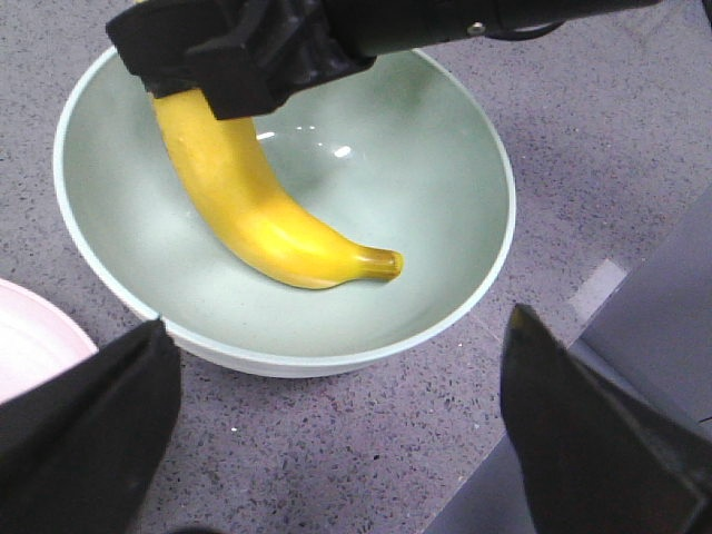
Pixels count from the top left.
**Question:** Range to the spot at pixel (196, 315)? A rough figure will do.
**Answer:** 10 in.

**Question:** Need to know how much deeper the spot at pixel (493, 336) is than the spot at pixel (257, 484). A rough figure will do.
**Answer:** 3 in.

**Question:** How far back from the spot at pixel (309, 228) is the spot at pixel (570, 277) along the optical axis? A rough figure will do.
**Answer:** 3 in.

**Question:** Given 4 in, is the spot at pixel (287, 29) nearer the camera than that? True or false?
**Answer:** False.

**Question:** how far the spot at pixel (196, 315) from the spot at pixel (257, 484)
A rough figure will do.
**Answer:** 3 in.

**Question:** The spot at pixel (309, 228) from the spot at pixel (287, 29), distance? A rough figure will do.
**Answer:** 5 in.

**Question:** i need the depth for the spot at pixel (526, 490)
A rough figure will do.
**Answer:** 4 in.

